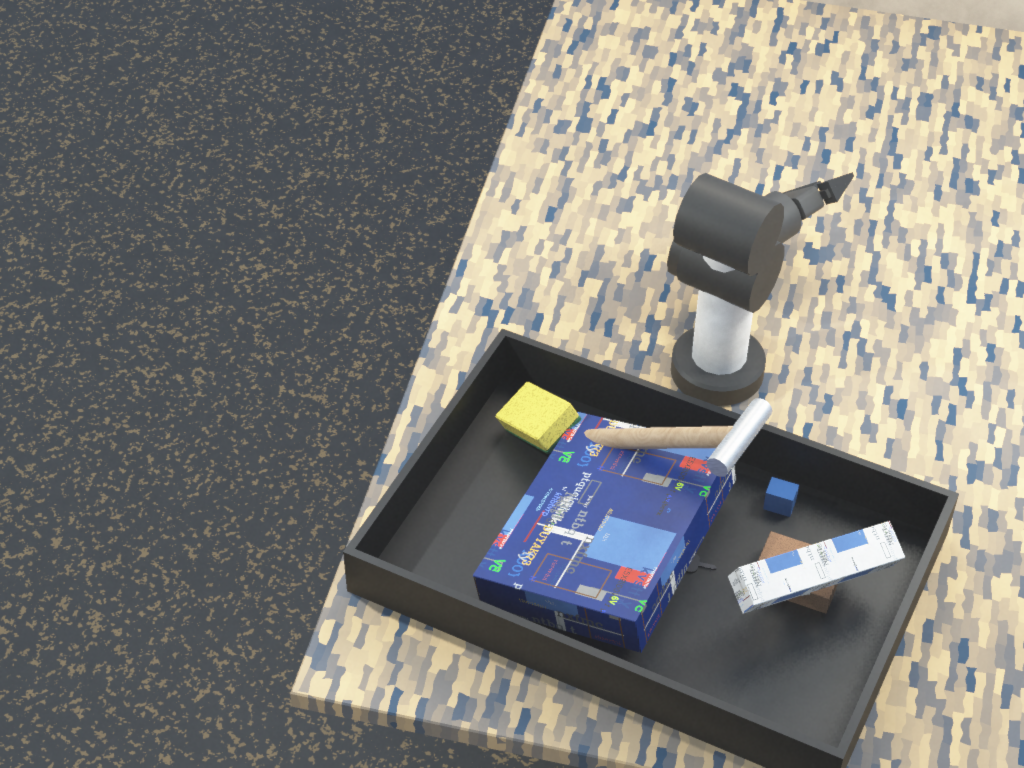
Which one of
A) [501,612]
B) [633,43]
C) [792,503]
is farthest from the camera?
[633,43]

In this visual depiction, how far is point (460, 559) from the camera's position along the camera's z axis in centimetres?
218.6

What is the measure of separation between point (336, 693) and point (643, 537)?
0.387 m

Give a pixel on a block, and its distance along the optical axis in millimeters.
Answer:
(780,496), 2214 millimeters

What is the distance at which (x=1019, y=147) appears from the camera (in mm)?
2709

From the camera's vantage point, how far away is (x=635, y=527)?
2.118 metres

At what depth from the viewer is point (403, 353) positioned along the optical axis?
361.0 centimetres

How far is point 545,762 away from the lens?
298.9cm

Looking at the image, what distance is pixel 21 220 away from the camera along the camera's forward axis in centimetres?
386.8

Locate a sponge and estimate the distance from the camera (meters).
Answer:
[538,417], 2.257 meters

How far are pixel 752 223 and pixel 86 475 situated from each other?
1.689 meters

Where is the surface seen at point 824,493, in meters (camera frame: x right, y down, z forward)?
(0.381, 0.134, 2.257)

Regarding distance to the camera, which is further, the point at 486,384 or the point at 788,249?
the point at 788,249

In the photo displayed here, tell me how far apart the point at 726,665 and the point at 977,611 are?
30.7cm

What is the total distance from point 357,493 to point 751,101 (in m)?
1.072

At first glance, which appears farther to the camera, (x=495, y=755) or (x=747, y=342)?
(x=495, y=755)

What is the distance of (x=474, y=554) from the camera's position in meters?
2.192

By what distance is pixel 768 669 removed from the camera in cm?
208.3

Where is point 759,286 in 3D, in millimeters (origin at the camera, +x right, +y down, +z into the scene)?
(297, -117, 2221)
